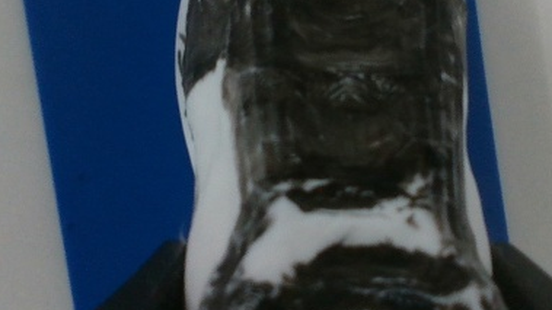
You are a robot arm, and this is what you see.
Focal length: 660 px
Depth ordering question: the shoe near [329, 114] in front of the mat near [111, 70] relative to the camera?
Yes.
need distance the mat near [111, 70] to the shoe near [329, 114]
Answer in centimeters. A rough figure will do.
7 centimeters.
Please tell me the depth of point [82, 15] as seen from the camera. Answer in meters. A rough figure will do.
0.15 meters.
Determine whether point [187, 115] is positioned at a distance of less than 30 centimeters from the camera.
Yes.
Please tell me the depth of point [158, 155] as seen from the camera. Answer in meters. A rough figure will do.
0.16 meters.
